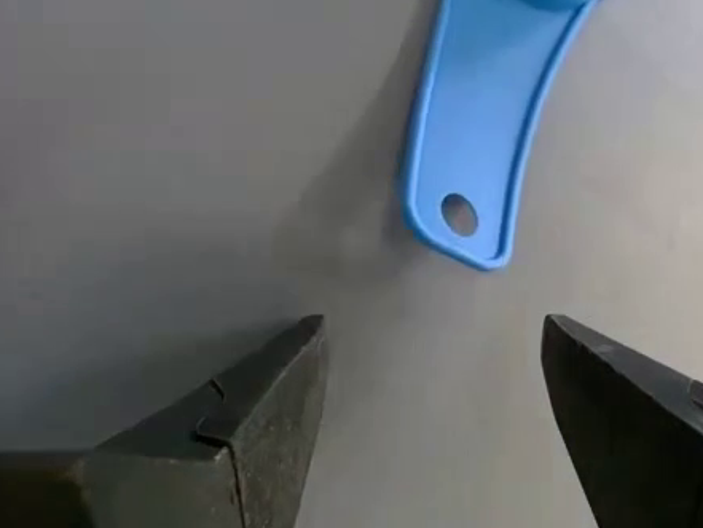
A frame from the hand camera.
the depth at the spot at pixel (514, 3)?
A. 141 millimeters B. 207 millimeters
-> A. 141 millimeters
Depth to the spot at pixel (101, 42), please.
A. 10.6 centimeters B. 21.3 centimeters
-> A. 10.6 centimeters
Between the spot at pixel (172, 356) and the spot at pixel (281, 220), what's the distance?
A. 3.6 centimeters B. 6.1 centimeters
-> A. 3.6 centimeters
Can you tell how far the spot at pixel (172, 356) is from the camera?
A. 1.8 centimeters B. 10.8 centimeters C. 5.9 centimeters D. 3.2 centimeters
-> B. 10.8 centimeters
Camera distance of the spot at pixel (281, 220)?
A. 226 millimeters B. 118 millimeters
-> B. 118 millimeters
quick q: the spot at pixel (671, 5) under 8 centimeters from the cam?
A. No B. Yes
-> A. No
